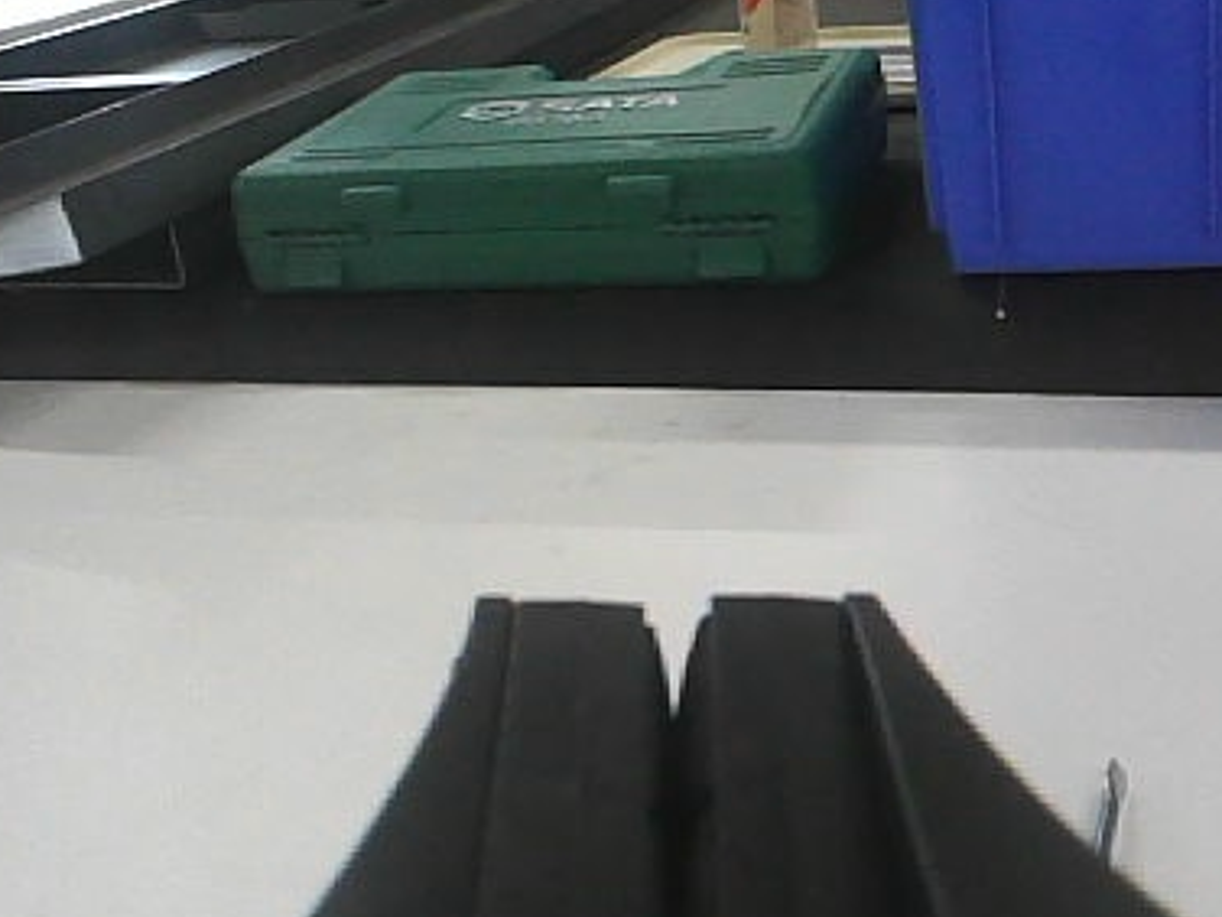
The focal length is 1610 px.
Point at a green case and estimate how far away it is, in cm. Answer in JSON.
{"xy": [726, 170], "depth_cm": 82.9}
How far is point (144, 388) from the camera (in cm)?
92.2
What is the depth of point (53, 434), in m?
0.869
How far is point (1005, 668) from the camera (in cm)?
55.1
